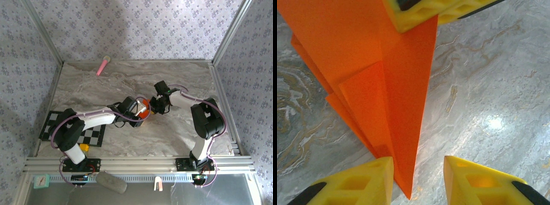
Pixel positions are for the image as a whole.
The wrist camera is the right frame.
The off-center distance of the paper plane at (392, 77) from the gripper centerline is 1.8 centimeters left.
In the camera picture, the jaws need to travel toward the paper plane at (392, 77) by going up.
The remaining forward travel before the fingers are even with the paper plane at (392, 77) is 4.7 centimeters.
